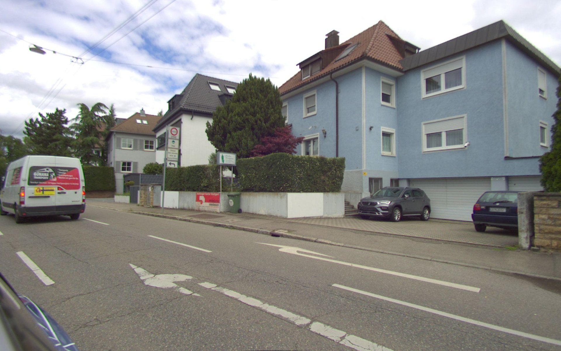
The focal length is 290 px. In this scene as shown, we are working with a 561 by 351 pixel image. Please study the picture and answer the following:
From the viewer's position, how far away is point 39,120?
4318cm

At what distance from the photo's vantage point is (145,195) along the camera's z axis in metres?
19.1

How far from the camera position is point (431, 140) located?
15417mm

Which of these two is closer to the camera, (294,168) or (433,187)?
(294,168)

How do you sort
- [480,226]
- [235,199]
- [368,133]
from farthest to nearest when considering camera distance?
1. [368,133]
2. [235,199]
3. [480,226]

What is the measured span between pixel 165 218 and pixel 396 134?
1285 cm

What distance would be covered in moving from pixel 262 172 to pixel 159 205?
679 cm

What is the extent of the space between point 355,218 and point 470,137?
743 centimetres

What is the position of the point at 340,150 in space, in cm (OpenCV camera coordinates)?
(358, -129, 1630)

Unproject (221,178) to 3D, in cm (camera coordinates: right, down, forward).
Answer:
(-257, 20, 1361)

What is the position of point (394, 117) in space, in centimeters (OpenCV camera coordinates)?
(664, -312, 1640)

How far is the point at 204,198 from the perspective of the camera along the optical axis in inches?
570

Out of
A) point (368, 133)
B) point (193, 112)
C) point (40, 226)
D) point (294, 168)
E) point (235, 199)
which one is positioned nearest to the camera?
point (40, 226)

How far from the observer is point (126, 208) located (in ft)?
52.6

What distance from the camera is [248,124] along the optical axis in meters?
14.9

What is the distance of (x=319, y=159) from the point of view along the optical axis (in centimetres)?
1285

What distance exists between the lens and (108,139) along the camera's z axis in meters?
42.9

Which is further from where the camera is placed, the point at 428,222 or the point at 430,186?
the point at 430,186

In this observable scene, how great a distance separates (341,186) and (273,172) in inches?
142

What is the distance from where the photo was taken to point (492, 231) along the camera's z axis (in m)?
7.74

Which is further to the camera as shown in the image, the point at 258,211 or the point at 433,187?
the point at 433,187

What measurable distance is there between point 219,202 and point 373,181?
8.03m

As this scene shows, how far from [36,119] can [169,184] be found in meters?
40.0
